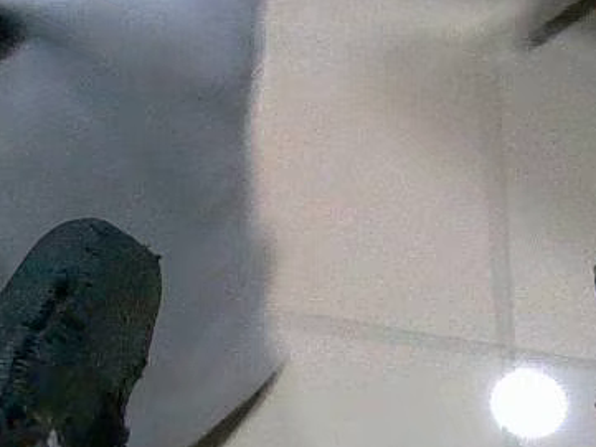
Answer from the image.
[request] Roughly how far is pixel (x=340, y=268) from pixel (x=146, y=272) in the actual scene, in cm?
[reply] 69.5
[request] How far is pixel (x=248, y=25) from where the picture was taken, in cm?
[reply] 50.0
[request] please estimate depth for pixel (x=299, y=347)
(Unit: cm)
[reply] 72.1
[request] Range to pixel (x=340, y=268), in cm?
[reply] 78.9
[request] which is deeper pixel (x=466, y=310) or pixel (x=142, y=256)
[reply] pixel (x=466, y=310)
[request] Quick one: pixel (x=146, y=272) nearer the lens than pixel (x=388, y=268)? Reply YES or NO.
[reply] YES
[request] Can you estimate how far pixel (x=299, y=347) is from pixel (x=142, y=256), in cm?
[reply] 63.5
